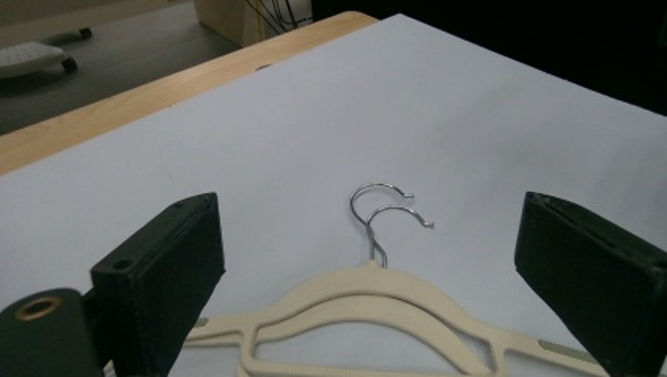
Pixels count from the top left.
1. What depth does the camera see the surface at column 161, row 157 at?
31.1 cm
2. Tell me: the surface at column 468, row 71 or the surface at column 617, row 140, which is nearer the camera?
The surface at column 617, row 140
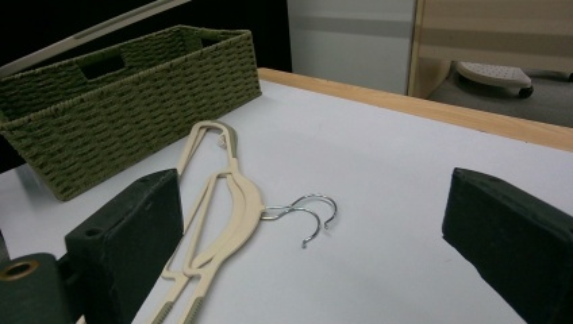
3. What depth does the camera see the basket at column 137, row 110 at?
42.3 cm
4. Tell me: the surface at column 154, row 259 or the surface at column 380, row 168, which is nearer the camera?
The surface at column 154, row 259
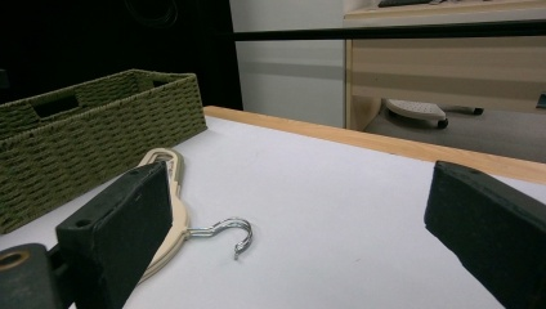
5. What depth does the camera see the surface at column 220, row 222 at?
35.4 cm
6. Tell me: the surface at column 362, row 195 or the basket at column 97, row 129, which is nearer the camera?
The surface at column 362, row 195
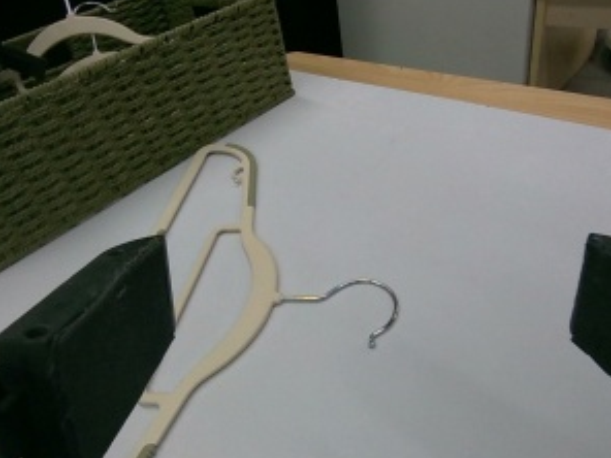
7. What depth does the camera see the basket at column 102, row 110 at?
40.7 cm
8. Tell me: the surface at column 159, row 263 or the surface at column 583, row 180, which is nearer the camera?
The surface at column 159, row 263
